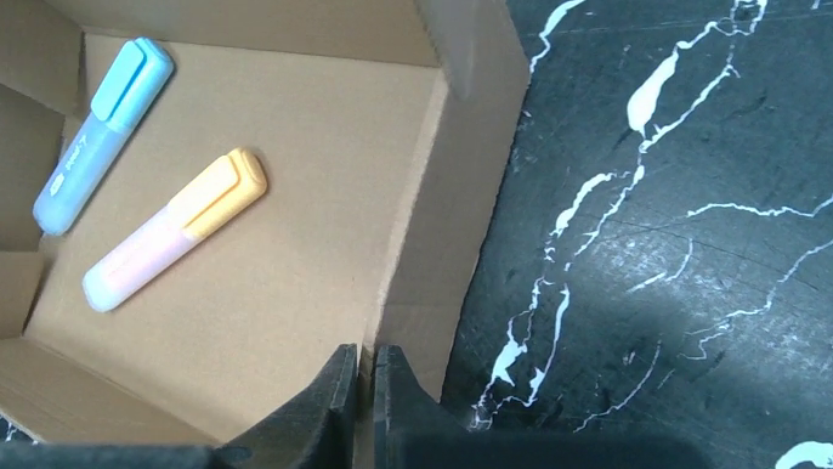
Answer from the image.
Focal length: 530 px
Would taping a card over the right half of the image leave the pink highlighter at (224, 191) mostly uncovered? Yes.
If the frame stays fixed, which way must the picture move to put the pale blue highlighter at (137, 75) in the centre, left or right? Right.
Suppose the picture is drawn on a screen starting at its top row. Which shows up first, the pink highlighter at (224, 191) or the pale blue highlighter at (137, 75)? The pale blue highlighter.
